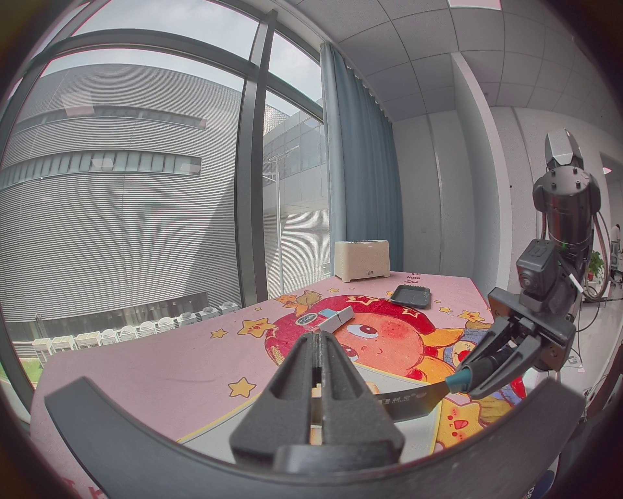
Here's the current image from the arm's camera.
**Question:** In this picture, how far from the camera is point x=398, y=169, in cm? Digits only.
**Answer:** 242.6

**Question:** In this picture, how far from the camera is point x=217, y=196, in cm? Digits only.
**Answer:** 74.6

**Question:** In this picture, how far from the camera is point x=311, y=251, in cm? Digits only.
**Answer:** 128.9

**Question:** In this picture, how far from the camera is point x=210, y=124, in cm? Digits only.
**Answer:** 65.7

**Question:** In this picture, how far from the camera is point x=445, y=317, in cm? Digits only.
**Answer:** 31.6

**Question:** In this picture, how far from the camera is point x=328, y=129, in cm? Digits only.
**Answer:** 107.0

